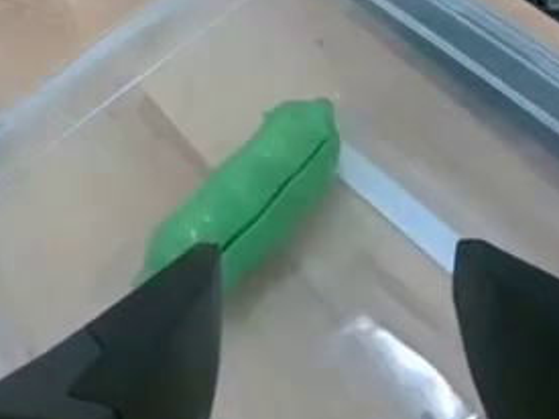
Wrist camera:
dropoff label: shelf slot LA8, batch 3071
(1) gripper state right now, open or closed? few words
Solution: open, fingers apart
(2) Compared with the green pod near column 242, row 198, is the point at column 490, row 257 closer to the camera?
Solution: yes
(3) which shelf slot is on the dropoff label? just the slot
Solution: LA8
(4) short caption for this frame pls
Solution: Green pod in a clear plastic container
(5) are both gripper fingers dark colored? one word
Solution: Yes
